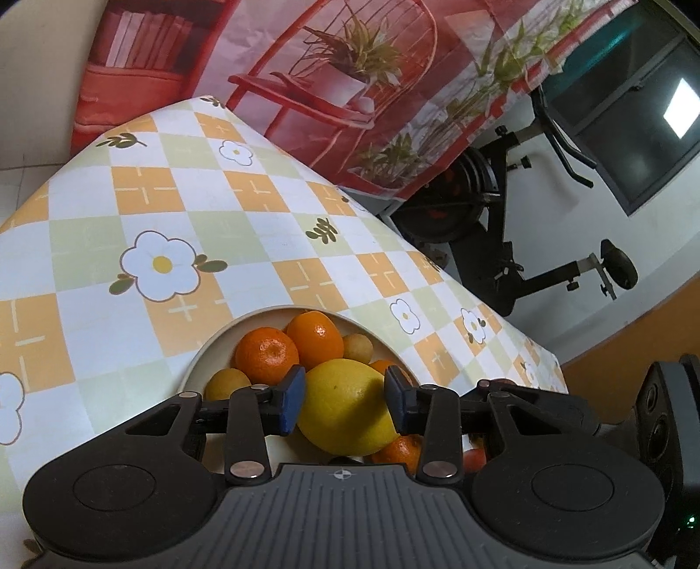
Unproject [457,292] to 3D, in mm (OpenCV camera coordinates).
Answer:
(151, -5, 415)

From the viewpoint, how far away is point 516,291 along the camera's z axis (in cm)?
111.0

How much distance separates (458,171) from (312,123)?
2.436 feet

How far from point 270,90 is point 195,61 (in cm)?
17.4

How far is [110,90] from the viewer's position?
1.094ft

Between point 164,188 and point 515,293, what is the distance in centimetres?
120.1

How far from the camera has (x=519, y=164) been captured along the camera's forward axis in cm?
105.6

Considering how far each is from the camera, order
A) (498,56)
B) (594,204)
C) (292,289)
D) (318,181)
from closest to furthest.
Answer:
(292,289)
(318,181)
(498,56)
(594,204)

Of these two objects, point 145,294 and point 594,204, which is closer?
point 145,294

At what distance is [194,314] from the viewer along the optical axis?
6.80 inches

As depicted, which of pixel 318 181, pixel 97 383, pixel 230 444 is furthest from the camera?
pixel 318 181

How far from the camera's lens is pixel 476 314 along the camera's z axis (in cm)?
41.4

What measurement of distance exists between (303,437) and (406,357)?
0.434 ft

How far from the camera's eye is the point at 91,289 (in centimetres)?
13.7

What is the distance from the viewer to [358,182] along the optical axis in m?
0.98

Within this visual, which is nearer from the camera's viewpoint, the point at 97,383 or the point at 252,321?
the point at 97,383

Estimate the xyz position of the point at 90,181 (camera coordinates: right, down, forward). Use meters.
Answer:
(-0.171, -0.077, 0.163)

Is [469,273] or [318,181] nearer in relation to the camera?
[318,181]

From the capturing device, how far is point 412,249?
400 millimetres

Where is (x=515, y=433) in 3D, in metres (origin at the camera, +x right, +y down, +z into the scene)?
(0.042, 0.034, 0.067)

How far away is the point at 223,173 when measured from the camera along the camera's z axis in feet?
0.83

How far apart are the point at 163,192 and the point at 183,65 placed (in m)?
0.36

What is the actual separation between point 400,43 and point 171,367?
2.347 ft
